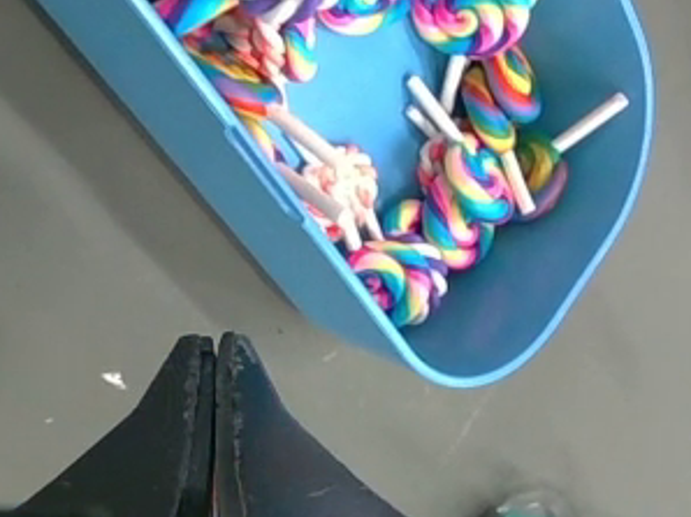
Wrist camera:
<question>Tell me how far into the scene the spot at pixel 246,321 sits, measured from the camera. [meters] Digits only.</question>
<answer>0.220</answer>
<question>camera to the spot at pixel 311,263 distance pls
[meters] Digits only.</question>
<answer>0.185</answer>
<question>Which is the more faraway one, the spot at pixel 490,508 or the spot at pixel 291,73?</question>
<answer>spot at pixel 490,508</answer>
<question>How far does the spot at pixel 291,457 lie from the point of view of this shot? [meters] Digits only.</question>
<answer>0.093</answer>
<question>What's the spatial distance between the spot at pixel 246,321 and the spot at pixel 291,457? [meters] Digits only.</question>
<answer>0.129</answer>
<question>Answer this for the image: the spot at pixel 682,151 closer to the camera than the spot at pixel 395,121? (Y/N)</question>
<answer>N</answer>
